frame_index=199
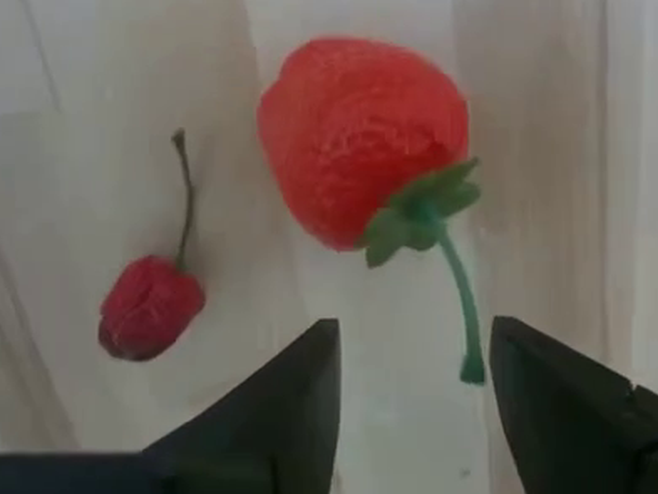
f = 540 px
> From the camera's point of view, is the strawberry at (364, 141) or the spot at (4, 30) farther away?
The spot at (4, 30)
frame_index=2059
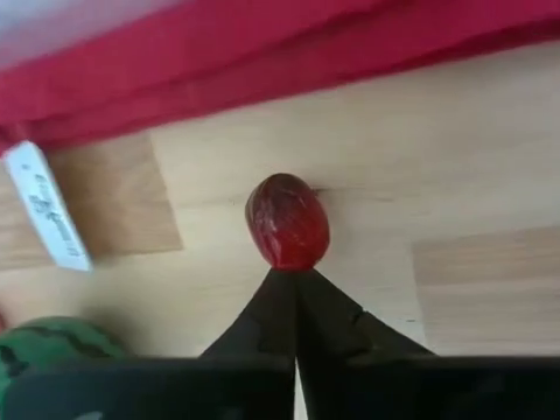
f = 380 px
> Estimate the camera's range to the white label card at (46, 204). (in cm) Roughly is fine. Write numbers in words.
Thirteen centimetres
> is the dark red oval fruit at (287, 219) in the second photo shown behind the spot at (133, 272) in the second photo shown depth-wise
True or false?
False
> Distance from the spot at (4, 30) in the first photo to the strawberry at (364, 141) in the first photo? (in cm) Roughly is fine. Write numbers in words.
Eight centimetres
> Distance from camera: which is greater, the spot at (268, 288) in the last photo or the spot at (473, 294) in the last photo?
The spot at (473, 294) in the last photo
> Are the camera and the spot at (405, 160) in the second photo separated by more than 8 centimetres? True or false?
True
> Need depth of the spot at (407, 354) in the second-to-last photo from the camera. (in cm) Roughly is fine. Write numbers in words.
Fourteen centimetres
